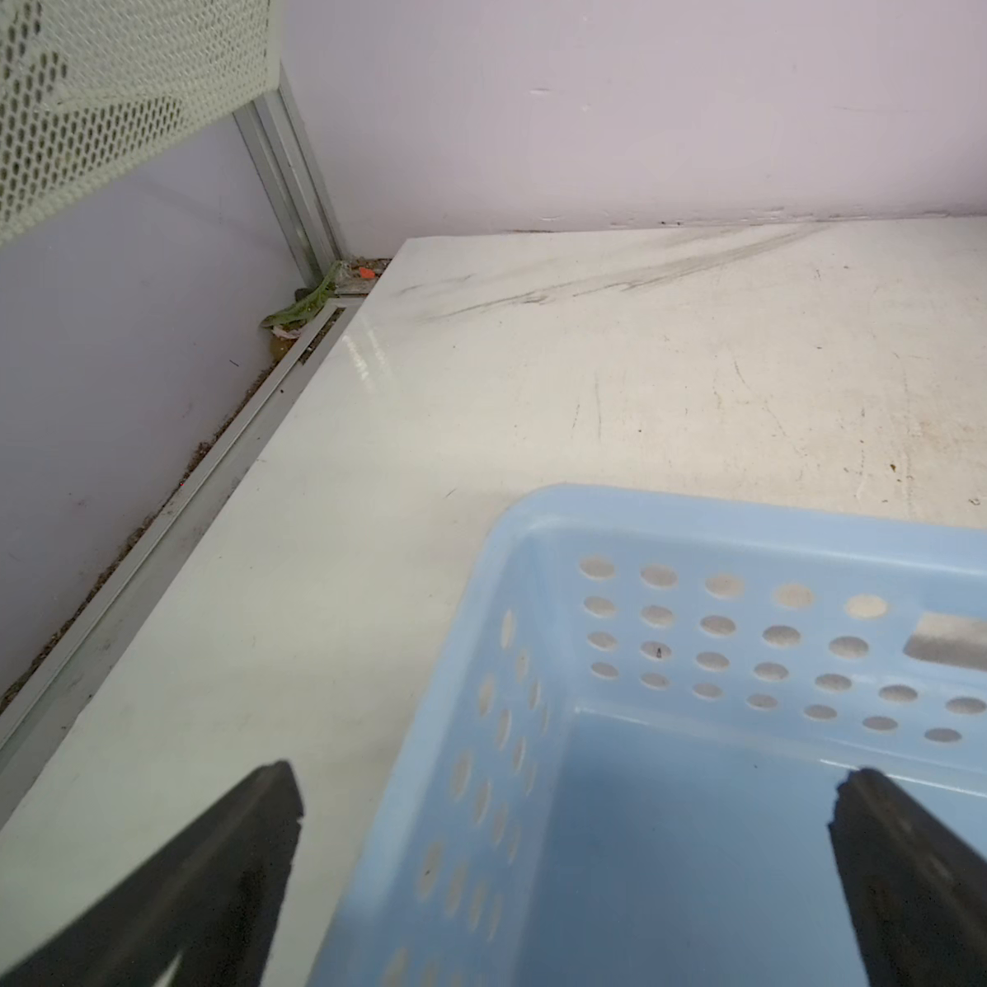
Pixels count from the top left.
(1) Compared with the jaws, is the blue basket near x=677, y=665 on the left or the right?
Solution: right
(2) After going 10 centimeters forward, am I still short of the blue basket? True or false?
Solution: false
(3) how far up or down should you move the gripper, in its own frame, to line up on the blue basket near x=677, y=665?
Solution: 3.0 centimeters down
